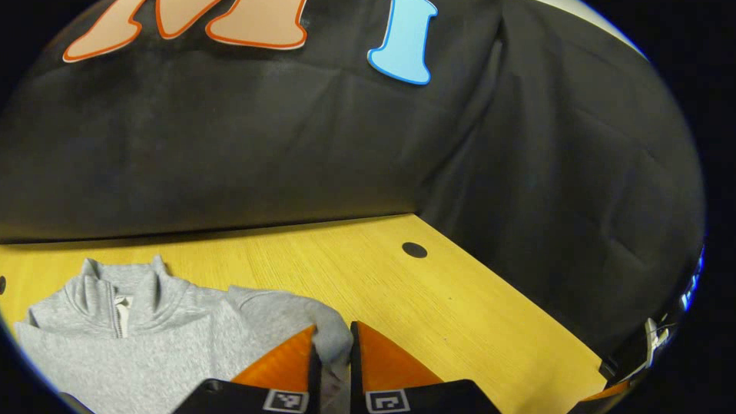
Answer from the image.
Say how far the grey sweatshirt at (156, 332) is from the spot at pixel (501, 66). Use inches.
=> 38.5 in.
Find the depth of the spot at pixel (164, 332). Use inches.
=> 5.5 in.
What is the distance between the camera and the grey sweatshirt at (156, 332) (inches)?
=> 5.3 in.
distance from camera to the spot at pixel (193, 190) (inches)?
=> 10.1 in.
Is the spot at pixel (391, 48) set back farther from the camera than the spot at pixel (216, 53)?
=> Yep.
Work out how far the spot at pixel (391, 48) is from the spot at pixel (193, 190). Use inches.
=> 16.1 in.
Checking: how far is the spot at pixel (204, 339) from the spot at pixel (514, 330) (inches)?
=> 15.9 in.
